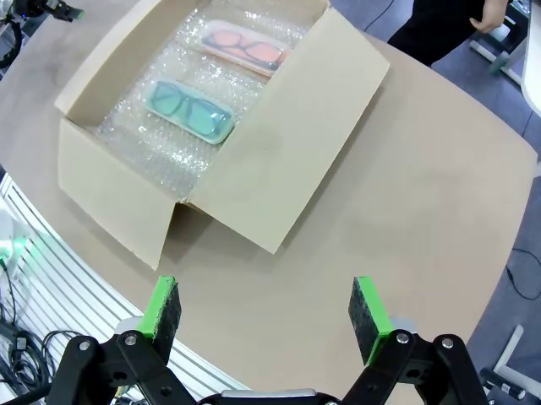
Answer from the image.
Measured point to point, the pink case @ (245, 44) and the open cardboard box @ (110, 194) are 312 mm apart.
Looking through the camera, the open cardboard box @ (110, 194) is about 379 mm away.
The Euclidean distance from the surface at (186, 334) to the surface at (472, 233) measures 465 mm.
Measured from the camera, the surface at (516, 67) sits behind the surface at (472, 233) by 884 mm.
Between the pink case @ (245, 44) and the surface at (21, 330), the one that lies farther from the camera is the surface at (21, 330).
The range from the camera to the surface at (228, 234) is 434 mm.
